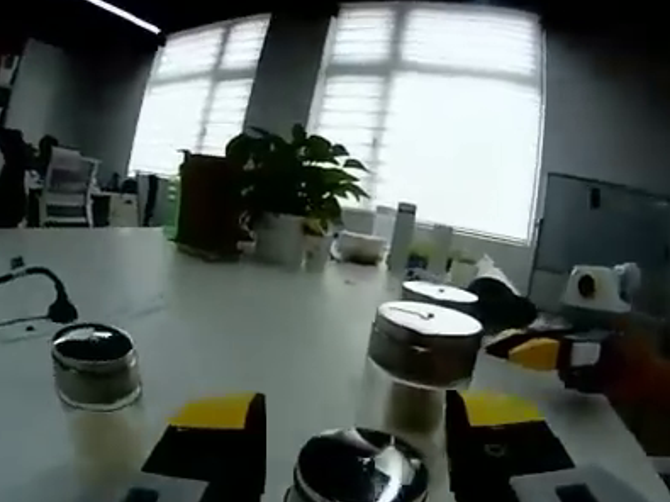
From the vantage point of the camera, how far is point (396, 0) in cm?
237.7

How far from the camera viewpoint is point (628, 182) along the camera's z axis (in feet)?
5.728

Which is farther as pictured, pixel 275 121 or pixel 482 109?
pixel 275 121

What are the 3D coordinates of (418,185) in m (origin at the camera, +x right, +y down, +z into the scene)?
(0.587, -0.462, 2.449)

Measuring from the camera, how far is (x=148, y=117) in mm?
3579

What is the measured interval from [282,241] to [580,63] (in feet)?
8.150

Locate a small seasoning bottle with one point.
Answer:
(357, 496)

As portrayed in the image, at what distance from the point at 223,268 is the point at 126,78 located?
173.76 inches

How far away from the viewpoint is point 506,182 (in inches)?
86.43

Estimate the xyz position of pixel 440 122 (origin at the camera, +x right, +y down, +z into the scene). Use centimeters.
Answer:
(74.6, -91.5, 235.6)

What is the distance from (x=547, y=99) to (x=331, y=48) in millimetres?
1777

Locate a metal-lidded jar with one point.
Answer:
(424, 348)

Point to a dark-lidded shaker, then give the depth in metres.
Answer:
(97,373), 0.122 metres

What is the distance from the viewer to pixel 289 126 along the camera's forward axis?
2782mm

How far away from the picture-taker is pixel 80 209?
7.611 feet

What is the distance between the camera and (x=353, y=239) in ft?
3.964

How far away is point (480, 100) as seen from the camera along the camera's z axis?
2.224m

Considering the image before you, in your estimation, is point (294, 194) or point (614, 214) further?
point (614, 214)

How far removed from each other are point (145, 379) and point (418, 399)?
237 millimetres
